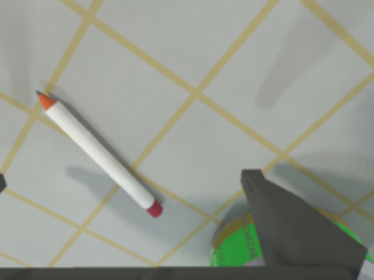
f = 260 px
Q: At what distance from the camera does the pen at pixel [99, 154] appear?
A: 12.6 centimeters
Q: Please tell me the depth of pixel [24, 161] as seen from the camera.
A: 13.5 centimeters
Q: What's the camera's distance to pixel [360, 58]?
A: 11.3 centimeters
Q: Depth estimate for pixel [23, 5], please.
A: 9.5 centimeters
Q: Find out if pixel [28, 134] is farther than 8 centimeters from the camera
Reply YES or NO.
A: YES
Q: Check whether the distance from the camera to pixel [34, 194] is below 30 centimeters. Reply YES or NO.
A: YES
